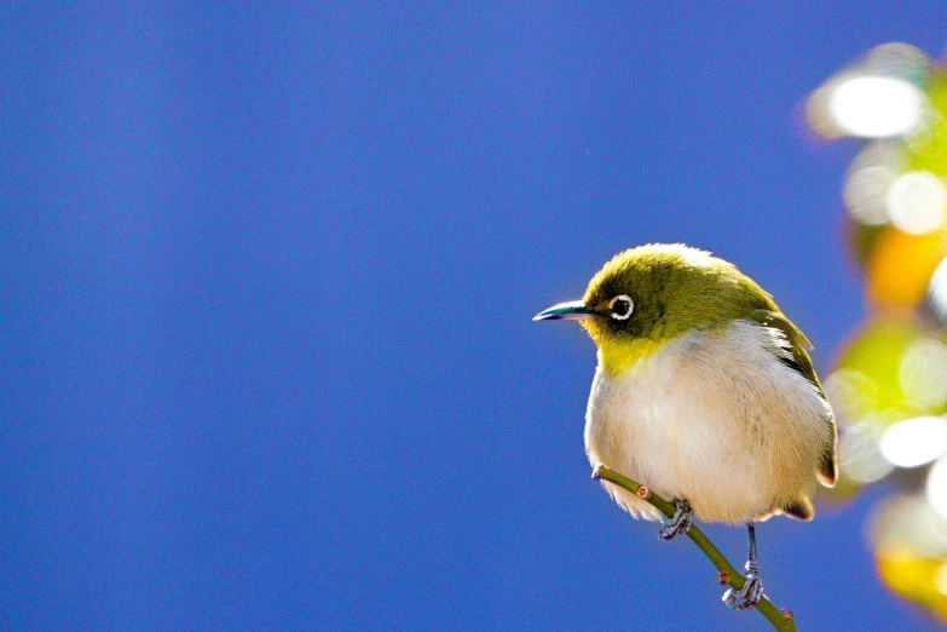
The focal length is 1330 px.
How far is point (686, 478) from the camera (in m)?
0.27
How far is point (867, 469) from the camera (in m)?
0.23
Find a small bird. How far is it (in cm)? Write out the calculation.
Pixel: (704, 396)
Edges: (621, 254), (762, 592)
Size in the image = sqrt((762 - 621)^2 + (592 - 254)^2) = 366 px
Real size: about 7.6 cm
Distance from the camera = focal length * real size / size in the image = 1330 * 7.6 / 366 = 27.6 cm
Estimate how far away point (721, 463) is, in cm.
26.8
